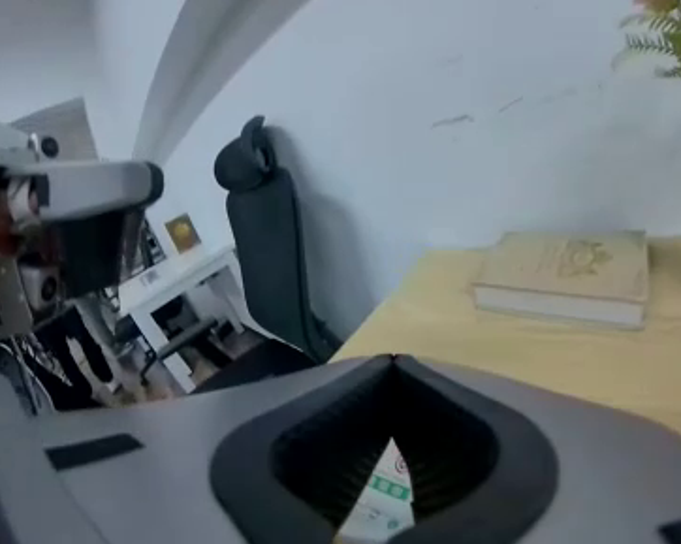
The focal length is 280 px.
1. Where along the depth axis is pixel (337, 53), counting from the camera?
49.1 cm.
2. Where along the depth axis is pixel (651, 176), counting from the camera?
24.5 cm.
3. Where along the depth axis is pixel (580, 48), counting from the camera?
22.3 cm.
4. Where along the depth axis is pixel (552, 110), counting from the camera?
30.1 cm.
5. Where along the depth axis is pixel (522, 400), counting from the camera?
7.2 cm.
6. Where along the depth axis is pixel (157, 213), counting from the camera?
214.3 cm.
